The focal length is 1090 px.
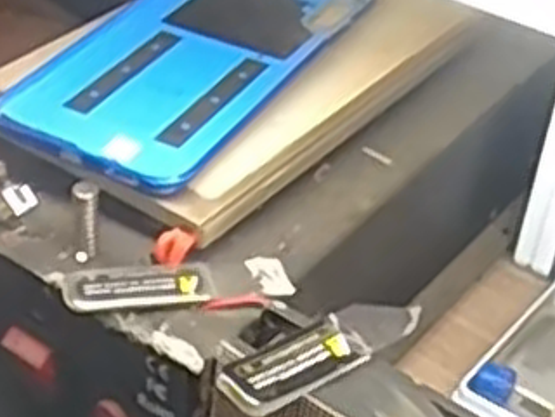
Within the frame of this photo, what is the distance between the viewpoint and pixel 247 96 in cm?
38.7

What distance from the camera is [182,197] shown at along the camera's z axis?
1.130ft

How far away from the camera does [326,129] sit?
1.275 feet

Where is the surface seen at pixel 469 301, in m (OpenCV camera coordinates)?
(0.084, 0.041, 0.484)

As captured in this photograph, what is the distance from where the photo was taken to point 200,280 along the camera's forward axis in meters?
0.34

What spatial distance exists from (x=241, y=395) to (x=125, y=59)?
0.16 meters

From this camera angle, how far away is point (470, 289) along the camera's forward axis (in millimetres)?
488

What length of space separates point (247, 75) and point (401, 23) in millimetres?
77

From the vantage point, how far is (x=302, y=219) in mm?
375

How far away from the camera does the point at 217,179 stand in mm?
354

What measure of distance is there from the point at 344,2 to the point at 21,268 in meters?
0.18

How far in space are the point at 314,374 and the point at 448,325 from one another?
176mm

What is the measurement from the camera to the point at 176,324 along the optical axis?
0.33m

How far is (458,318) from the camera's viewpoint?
475 millimetres

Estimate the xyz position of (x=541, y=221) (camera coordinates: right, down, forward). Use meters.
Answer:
(0.113, 0.006, 0.475)

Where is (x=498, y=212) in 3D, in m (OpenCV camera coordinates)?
(0.100, 0.002, 0.505)
